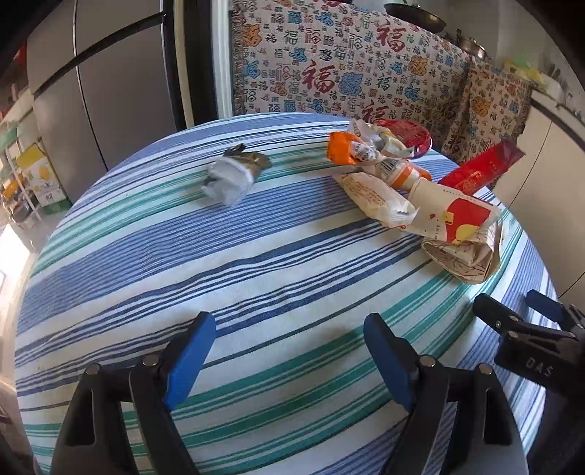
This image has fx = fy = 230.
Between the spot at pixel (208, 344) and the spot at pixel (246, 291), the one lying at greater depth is the spot at pixel (246, 291).
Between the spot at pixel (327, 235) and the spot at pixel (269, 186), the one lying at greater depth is the spot at pixel (269, 186).
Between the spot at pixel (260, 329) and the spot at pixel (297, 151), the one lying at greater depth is the spot at pixel (297, 151).
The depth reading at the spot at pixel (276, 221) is 17.6 centimeters.
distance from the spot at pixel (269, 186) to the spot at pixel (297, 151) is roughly 8.3 centimeters
